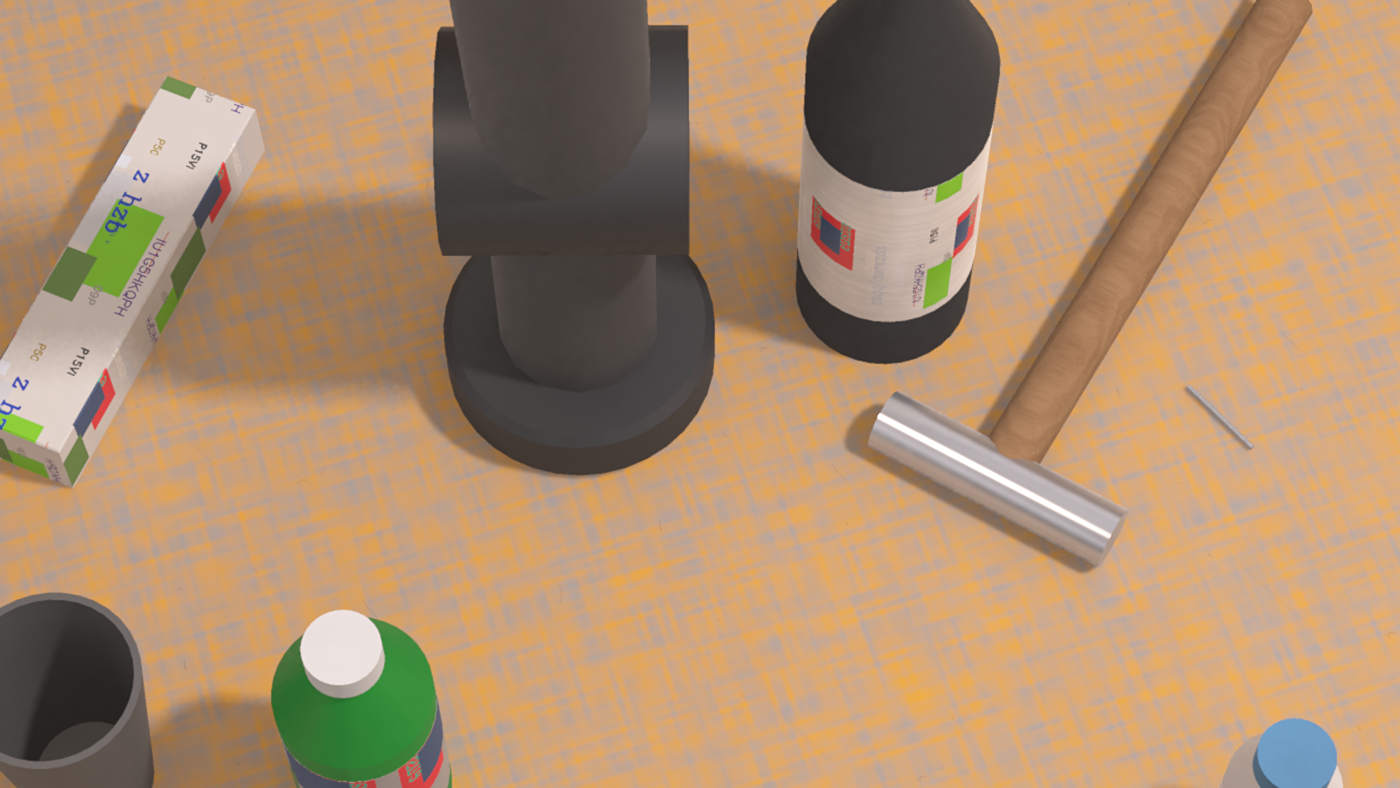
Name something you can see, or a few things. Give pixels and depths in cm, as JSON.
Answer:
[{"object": "bottle", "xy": [359, 707], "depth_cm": 128.3}, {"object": "hammer", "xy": [1094, 319], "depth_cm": 146.9}]

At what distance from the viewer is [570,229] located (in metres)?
1.299

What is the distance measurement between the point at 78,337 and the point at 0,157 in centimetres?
12.6

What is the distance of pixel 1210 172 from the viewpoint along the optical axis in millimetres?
1509

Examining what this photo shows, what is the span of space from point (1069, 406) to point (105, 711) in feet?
1.386

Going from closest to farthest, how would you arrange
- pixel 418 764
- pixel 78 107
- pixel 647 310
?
pixel 418 764
pixel 647 310
pixel 78 107

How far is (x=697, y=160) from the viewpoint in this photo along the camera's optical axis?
153.4 centimetres

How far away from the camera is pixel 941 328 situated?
1.477 metres

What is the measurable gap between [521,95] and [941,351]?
0.355 m

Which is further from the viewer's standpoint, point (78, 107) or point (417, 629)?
point (78, 107)

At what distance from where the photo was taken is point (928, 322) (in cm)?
146.3

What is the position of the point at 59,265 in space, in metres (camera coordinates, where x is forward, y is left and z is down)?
(1.469, 0.274, -0.055)

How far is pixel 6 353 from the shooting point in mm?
1451

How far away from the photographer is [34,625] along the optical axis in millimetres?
1338

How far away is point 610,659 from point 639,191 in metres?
0.234

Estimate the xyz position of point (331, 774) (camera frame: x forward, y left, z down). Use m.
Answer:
(1.306, 0.140, 0.145)

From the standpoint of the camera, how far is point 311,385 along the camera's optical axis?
148.4cm

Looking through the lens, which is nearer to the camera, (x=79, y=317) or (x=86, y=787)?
(x=86, y=787)
